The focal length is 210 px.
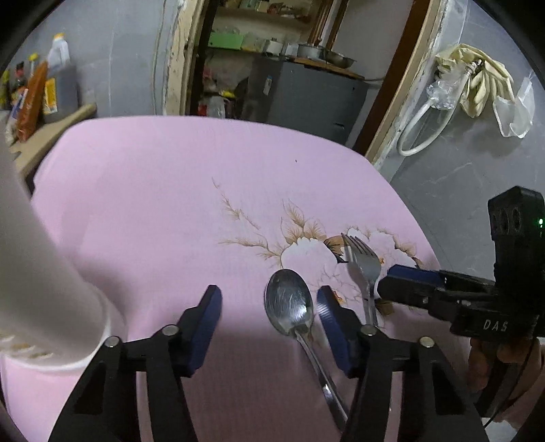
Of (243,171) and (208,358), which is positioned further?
(243,171)

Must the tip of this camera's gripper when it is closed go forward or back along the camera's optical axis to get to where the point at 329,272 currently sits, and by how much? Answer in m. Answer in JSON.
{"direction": "forward", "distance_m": 0.036}

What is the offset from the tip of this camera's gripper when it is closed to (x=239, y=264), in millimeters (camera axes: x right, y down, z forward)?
(-22, -15, 21)

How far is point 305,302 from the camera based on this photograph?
13.4cm

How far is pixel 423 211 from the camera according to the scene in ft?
2.031

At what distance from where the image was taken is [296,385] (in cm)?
10.3

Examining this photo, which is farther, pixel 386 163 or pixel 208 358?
pixel 386 163

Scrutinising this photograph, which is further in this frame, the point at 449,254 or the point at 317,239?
the point at 449,254

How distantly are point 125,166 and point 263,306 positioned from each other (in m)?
0.188

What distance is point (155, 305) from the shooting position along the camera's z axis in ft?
0.376

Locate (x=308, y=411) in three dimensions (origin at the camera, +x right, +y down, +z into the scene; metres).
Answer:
(0.023, 0.104, 0.091)

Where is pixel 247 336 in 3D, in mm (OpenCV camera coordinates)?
(-14, 62, 119)

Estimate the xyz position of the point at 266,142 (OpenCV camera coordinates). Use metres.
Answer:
(-0.004, -0.123, 0.255)

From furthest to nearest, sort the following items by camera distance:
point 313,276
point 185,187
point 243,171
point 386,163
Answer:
point 386,163
point 243,171
point 185,187
point 313,276

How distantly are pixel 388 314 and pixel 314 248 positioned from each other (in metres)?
0.089

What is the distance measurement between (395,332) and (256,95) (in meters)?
1.199

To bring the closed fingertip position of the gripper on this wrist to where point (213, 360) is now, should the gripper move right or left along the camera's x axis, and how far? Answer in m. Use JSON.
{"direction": "left", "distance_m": 0.033}

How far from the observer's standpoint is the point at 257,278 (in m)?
0.148

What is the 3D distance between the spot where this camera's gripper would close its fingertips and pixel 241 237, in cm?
5.5

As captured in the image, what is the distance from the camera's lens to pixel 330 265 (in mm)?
171

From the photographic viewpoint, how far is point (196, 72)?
35.30 inches

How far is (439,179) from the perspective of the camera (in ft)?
1.748

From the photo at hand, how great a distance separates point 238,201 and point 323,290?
4.64 inches

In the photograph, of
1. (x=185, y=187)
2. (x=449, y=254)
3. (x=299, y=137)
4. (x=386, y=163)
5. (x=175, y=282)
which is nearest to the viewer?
(x=175, y=282)

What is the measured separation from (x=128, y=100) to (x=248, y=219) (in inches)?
20.34

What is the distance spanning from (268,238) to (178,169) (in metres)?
0.118

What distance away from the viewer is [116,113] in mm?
375
